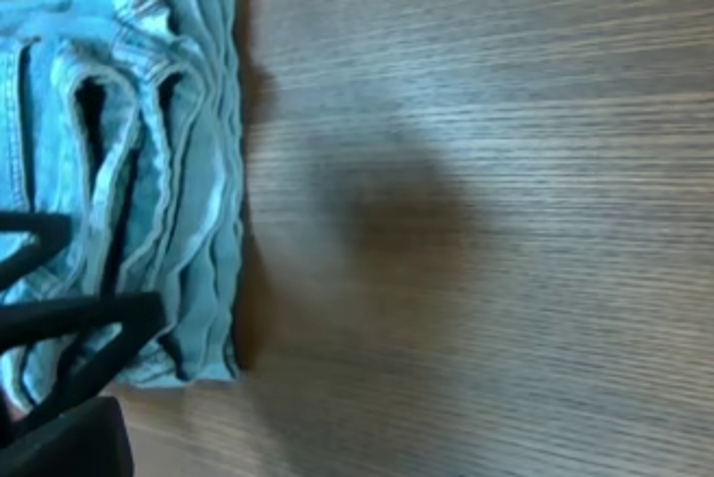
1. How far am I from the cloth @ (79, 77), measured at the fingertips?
Close to 10.8 in.
